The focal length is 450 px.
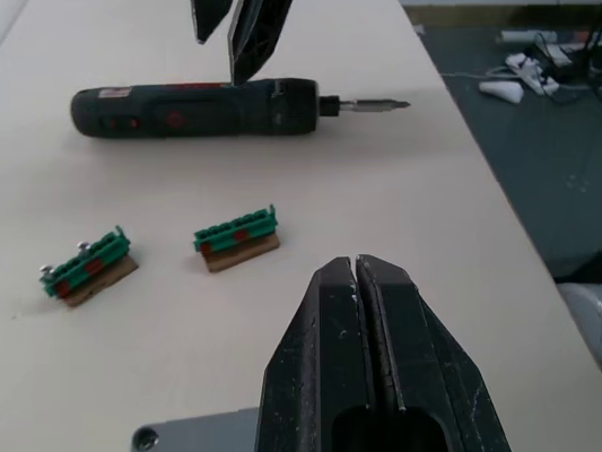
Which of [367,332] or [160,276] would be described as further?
[160,276]

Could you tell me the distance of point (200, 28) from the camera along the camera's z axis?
292mm

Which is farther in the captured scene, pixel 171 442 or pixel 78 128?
pixel 78 128

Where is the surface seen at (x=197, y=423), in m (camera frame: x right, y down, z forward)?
(-0.035, 0.066, 0.146)

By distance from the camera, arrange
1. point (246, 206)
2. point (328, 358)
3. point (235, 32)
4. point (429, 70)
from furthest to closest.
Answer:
1. point (429, 70)
2. point (246, 206)
3. point (235, 32)
4. point (328, 358)

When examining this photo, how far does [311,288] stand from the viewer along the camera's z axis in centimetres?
7.8

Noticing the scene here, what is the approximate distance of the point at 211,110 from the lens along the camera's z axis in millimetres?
316

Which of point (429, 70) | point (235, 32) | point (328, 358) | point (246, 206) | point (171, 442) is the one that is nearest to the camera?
point (328, 358)

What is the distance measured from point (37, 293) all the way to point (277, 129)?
184 millimetres

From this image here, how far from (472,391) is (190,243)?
0.227 m

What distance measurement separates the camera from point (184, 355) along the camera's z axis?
22.2cm

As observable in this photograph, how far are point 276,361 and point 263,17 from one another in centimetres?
19.3

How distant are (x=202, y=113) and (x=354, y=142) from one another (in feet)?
0.365

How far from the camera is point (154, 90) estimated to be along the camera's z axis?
0.312 m

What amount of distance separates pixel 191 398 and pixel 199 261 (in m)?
0.080

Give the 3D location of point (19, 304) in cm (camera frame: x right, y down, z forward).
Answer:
(-15.3, 4.3, 24.2)

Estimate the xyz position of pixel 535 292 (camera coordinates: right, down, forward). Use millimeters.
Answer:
(135, 38, 251)

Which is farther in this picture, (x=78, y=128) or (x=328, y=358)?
(x=78, y=128)

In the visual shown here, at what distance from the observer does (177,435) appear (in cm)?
14.4

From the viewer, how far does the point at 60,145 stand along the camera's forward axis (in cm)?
33.2

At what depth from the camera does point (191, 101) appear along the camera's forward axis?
12.34 inches

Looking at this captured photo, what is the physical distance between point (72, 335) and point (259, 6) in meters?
0.189

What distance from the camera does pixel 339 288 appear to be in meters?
0.075
